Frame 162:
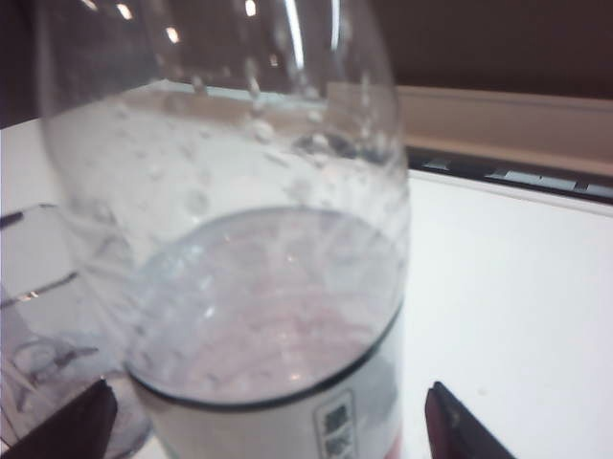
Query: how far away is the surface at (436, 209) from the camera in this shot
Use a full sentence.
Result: The surface at (436, 209) is at a depth of 36.5 cm.
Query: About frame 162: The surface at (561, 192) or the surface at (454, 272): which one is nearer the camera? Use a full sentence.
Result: Comparing the surface at (561, 192) with the surface at (454, 272), the nearer to the camera is the surface at (454, 272).
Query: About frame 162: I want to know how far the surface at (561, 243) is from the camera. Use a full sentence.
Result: The estimated depth of the surface at (561, 243) from the camera is 30.8 cm.
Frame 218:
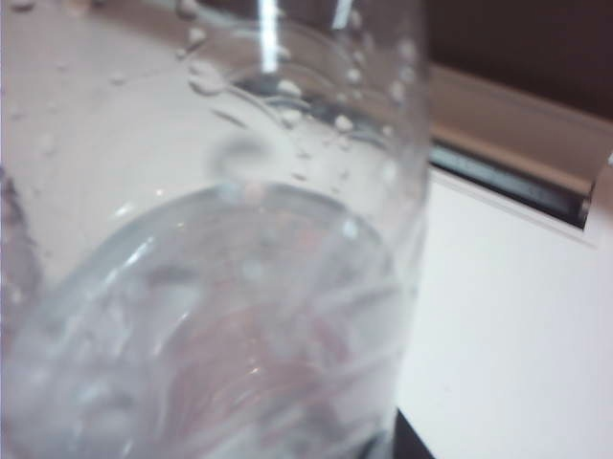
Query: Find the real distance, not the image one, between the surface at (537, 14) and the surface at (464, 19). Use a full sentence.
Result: In the real scene, the surface at (537, 14) and the surface at (464, 19) are separated by 6.4 cm, point to point.
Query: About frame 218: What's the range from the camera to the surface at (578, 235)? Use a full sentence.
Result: The surface at (578, 235) lies at roughly 34.5 cm from the camera.
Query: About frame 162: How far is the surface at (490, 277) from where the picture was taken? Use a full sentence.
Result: The image puts the surface at (490, 277) at a depth of 28.4 cm.
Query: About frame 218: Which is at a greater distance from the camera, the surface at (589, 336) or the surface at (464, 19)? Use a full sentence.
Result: Comparing the surface at (464, 19) and the surface at (589, 336), the more distant object is the surface at (464, 19).
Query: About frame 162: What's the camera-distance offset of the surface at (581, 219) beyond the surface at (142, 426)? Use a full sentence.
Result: The difference in camera distance, the surface at (581, 219) minus the surface at (142, 426), is 12.6 cm.
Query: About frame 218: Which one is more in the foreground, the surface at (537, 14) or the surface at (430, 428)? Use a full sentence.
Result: Looking at the surface at (537, 14) and the surface at (430, 428), what sits nearer the lens is the surface at (430, 428).
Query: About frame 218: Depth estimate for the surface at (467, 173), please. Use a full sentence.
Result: The depth at the surface at (467, 173) is 39.9 cm.
